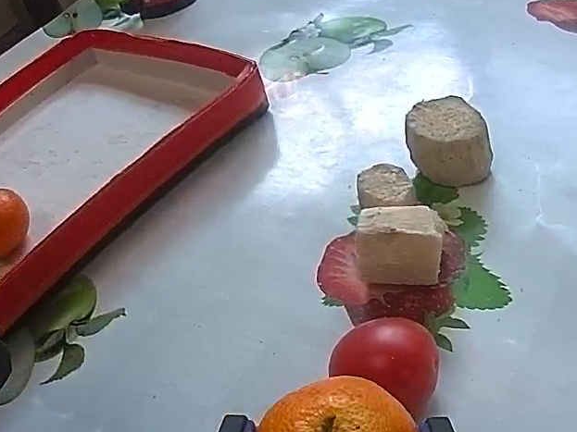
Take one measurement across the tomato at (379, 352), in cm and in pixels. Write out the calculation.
Actual size ≈ 3.1 cm
Opposite edges: (344, 335), (436, 379)
Size in pixels = √((436 − 344)² + (379 − 335)²) = 102 px
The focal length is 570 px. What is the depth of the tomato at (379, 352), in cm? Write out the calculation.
Depth = focal length × actual size ÷ size in pixels = 570 × 3.1 ÷ 102 = 17.3 cm
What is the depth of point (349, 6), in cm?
38.2
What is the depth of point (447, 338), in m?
0.198
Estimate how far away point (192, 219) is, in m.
0.258
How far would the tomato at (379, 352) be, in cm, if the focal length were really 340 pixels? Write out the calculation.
Depth = focal length × actual size ÷ size in pixels = 340 × 3.1 ÷ 102 = 10.3 cm
